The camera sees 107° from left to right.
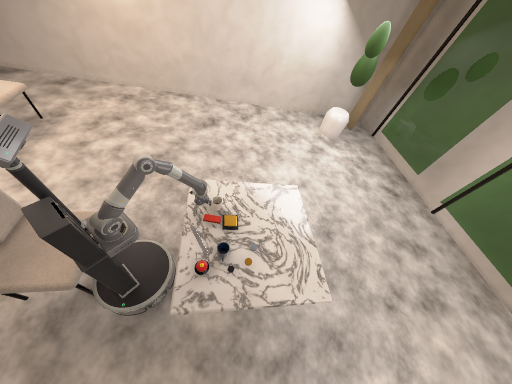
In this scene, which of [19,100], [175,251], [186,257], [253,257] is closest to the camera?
[186,257]

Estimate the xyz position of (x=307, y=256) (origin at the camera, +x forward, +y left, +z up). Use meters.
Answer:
(1.543, -0.416, -0.521)

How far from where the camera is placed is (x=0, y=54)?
3313mm

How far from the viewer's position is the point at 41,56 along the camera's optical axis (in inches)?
133.35

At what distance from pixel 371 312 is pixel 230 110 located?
4.057 metres

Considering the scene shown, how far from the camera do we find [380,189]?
11.241 feet

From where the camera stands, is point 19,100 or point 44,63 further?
point 44,63

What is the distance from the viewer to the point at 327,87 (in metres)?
4.290

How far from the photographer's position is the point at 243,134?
3.627 m

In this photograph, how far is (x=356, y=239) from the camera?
263.6cm

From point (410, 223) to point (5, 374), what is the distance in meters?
4.596

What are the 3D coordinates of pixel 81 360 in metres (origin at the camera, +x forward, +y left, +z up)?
(1.434, 1.309, -1.264)

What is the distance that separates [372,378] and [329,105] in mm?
4826

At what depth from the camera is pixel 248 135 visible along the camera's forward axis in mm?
3639

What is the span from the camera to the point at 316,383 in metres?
1.620

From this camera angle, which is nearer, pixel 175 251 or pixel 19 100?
pixel 175 251

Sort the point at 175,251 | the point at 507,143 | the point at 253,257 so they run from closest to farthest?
the point at 253,257
the point at 175,251
the point at 507,143

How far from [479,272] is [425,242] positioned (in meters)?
0.754

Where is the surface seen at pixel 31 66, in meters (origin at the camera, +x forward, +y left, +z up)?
(3.486, 4.095, 2.289)

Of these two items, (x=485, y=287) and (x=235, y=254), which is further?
(x=485, y=287)

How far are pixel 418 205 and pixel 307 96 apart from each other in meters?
3.137

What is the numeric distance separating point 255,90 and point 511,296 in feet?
16.790

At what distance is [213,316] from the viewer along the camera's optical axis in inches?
69.54
